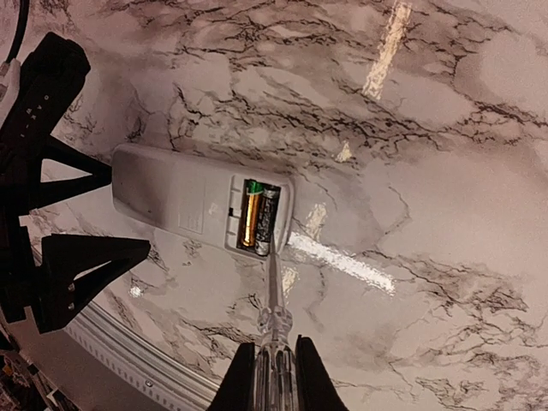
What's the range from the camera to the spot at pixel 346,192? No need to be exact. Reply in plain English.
The spot at pixel 346,192 sits about 16 cm away.

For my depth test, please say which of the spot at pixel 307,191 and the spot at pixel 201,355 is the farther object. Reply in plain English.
The spot at pixel 201,355, I'd say.

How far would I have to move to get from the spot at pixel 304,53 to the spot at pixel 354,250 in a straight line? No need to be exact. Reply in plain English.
12 cm

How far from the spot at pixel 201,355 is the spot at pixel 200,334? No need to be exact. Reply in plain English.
3 cm

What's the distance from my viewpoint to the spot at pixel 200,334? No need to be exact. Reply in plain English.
It's 24 cm away.

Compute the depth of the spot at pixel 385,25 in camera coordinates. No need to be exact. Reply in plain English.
The camera is 13 cm from the spot at pixel 385,25.

